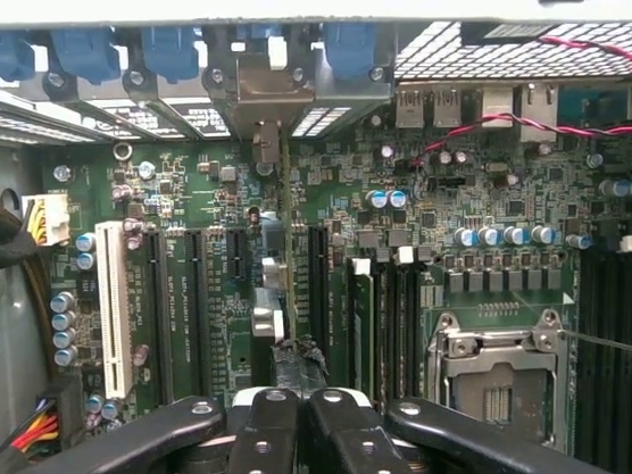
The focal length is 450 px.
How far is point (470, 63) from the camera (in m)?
0.163
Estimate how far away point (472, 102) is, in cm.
21.0
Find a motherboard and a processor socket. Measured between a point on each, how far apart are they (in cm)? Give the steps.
Motherboard: at (423, 277), depth ~ 23.1 cm
Processor socket: at (504, 377), depth ~ 23.5 cm
Offset across the image ~ 7.0 cm
Depth offset = 23.5 - 23.1 = 0.4 cm
Total distance = sqrt(offset across the image**2 + depth offset**2) = sqrt(7.0**2 + 0.4**2) = 7.0 cm
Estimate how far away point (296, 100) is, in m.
0.115
